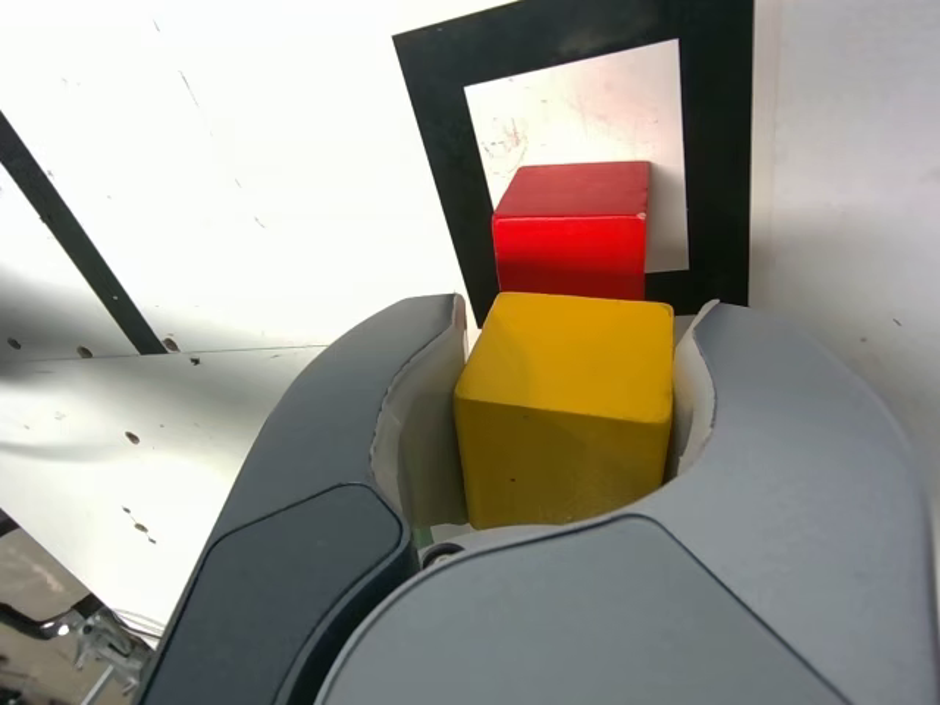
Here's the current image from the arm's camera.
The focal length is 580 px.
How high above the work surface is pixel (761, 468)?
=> Its height is 12.8 centimetres.
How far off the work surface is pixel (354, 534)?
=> It's 14.4 centimetres up.
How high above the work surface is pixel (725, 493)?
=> It's 13.3 centimetres up.
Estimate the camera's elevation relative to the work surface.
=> It's 17.9 centimetres up.
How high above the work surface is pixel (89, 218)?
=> It's 0.0 centimetres up.
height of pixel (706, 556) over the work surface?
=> It's 14.2 centimetres up.
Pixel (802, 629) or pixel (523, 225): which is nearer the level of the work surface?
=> It's pixel (523, 225).
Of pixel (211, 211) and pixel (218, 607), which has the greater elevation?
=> It's pixel (218, 607).
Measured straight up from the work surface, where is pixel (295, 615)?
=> It's 15.5 centimetres up.
